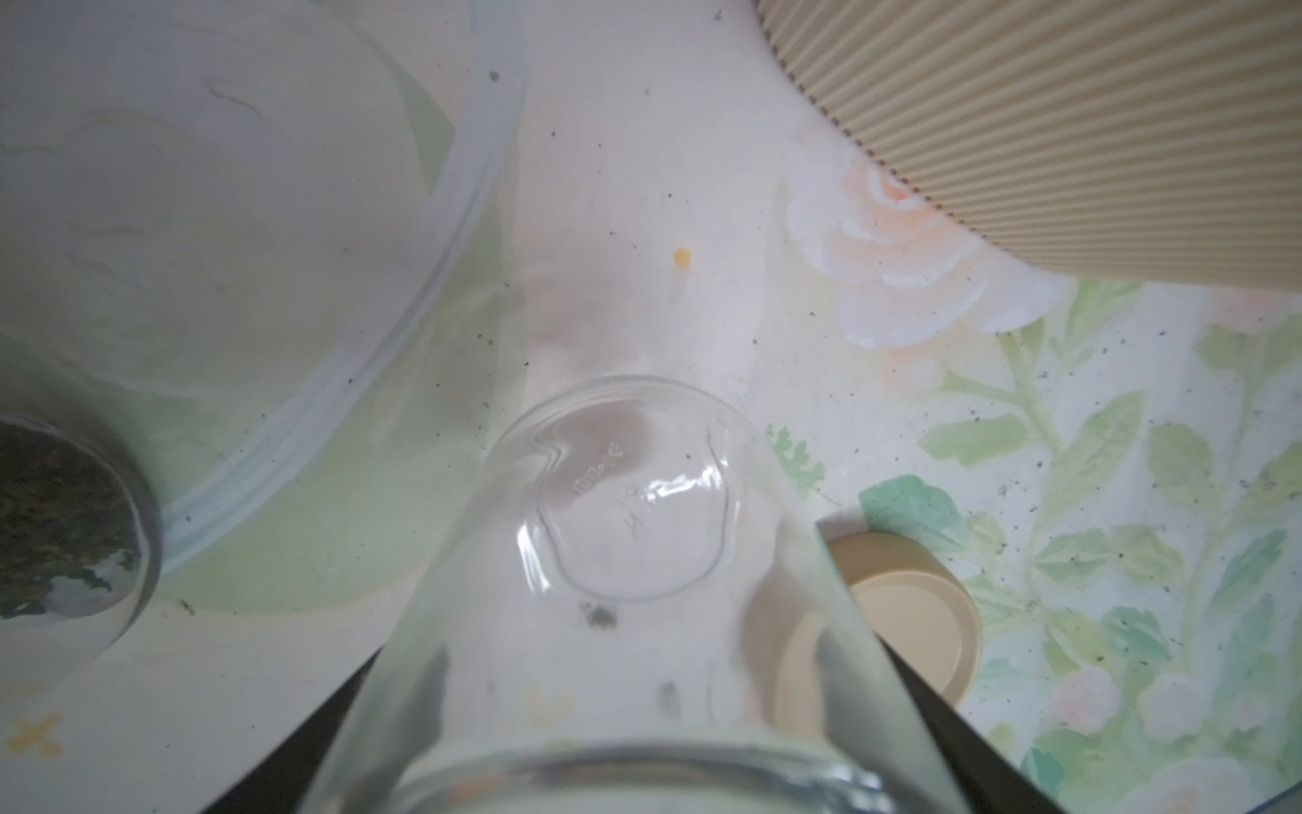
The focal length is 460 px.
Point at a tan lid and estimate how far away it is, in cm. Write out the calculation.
Pixel: (915, 603)
Endpoints: (846, 536), (978, 667)
Size in pixels = √((978 − 846)² + (667 − 536)²) = 186 px
Actual size ≈ 7.1 cm
Distance from the camera = focal length × actual size ÷ size in pixels = 460 × 7.1 ÷ 186 = 17.6 cm
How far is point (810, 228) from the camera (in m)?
0.159
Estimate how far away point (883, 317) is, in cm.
16.8
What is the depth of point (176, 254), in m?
0.143
